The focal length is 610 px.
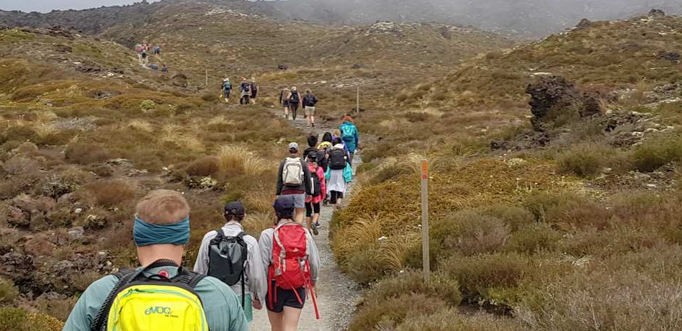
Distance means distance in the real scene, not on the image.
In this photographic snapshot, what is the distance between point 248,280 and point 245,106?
27.2 metres

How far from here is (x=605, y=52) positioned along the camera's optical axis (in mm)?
42583

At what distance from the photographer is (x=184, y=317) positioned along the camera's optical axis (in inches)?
90.6

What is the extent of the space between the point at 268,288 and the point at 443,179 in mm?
9265

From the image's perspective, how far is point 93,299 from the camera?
2.55 meters

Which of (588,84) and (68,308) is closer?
(68,308)

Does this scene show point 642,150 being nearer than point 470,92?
Yes

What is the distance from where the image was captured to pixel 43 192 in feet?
46.5

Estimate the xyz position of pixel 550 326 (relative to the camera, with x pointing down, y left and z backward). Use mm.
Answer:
(1456, -1868, -5911)

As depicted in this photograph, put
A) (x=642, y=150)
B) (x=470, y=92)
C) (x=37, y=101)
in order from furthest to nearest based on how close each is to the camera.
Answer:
1. (x=470, y=92)
2. (x=37, y=101)
3. (x=642, y=150)

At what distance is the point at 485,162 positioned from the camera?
1599cm

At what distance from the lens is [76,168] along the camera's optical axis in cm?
1665

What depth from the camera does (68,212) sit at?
12618 millimetres

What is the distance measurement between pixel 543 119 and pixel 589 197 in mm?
10572

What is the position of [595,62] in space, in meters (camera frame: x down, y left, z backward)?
(-6.71, -16.06, -41.07)

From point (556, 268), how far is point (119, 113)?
75.9ft

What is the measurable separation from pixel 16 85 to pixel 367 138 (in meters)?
23.5

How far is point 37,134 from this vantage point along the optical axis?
20200 mm

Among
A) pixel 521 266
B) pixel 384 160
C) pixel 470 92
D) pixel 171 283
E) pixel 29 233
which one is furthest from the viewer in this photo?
pixel 470 92

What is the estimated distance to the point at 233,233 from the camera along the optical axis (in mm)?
5774

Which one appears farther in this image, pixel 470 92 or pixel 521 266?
pixel 470 92

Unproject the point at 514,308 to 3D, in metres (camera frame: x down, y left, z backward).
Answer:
(1.51, -1.80, -6.84)

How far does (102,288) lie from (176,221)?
1.40 ft
